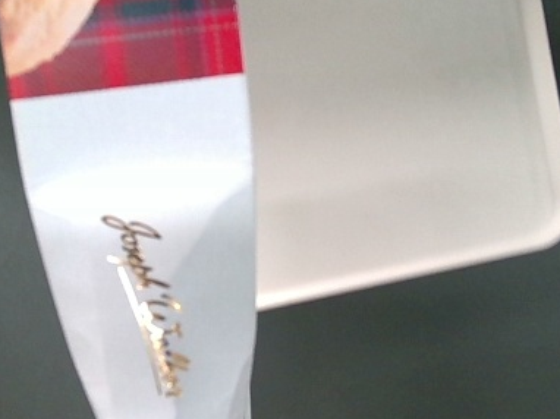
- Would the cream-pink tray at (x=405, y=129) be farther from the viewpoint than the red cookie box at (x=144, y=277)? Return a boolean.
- True
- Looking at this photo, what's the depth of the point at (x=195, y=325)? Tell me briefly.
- It's about 0.092 metres away.
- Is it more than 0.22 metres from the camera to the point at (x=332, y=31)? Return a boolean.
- True
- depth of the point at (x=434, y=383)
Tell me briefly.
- 0.440 metres from the camera.
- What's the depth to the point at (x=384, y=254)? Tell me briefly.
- The point at (x=384, y=254) sits about 0.437 metres away.
